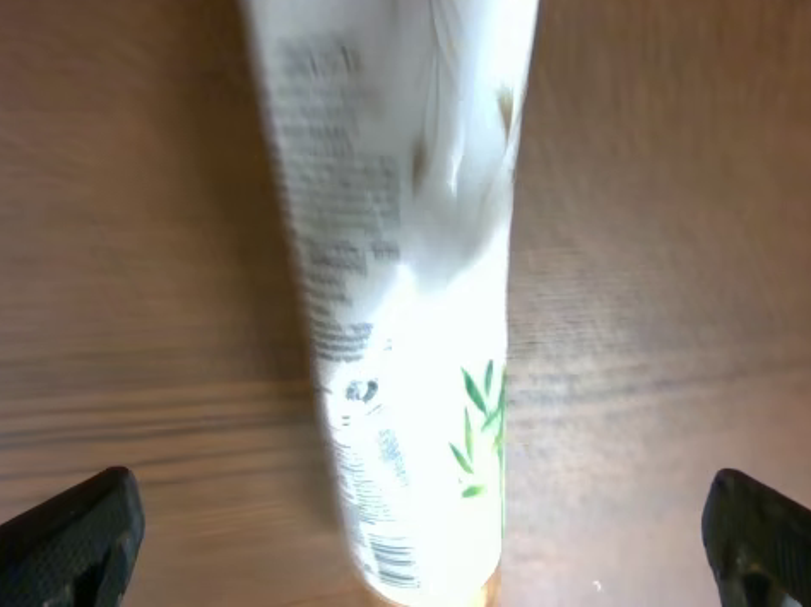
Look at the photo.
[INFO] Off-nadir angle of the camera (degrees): 28 deg
